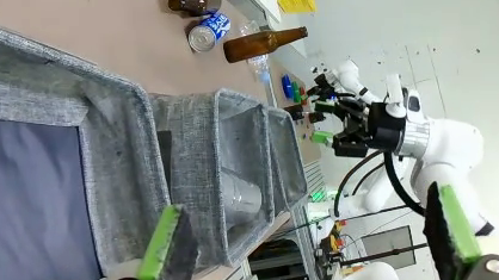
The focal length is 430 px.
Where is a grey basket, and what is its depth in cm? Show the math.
Location: (210, 131)
Edges: (208, 94), (223, 263)
Apparent size = √((223 − 208)² + (263 − 94)²) = 170 px
True size ≈ 20.0 cm
Depth = focal length × true size / apparent size = 430 × 20.0 / 170 = 50.6 cm
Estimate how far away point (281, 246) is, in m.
2.407
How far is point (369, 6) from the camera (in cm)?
404.0
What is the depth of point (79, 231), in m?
0.366
